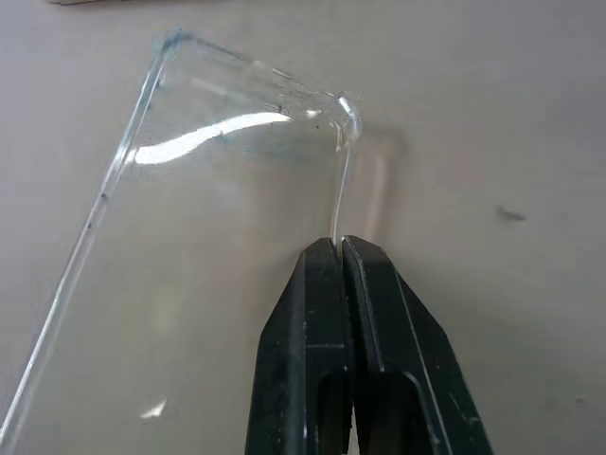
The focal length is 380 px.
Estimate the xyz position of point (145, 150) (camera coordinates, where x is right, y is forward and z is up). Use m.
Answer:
(-0.049, 0.116, 0.025)

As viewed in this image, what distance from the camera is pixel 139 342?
0.095 metres

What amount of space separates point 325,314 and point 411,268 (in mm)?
49

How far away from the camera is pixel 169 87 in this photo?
0.125 m

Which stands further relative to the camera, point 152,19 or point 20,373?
point 152,19

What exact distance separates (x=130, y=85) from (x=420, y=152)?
100 millimetres

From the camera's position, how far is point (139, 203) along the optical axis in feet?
0.358

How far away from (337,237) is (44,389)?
8.3 cm

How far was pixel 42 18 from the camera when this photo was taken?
0.445ft

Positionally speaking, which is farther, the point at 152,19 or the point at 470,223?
the point at 152,19

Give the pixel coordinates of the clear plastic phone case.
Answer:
(219, 218)

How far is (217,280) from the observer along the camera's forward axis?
0.102 meters

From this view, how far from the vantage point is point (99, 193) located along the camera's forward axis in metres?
0.110

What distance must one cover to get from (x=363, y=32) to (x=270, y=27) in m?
0.036

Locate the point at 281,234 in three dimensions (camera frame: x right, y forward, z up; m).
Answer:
(-0.006, 0.108, -0.002)

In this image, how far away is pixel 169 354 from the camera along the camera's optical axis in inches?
3.70

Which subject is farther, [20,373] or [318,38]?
[318,38]

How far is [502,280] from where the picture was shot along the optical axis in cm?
10.4
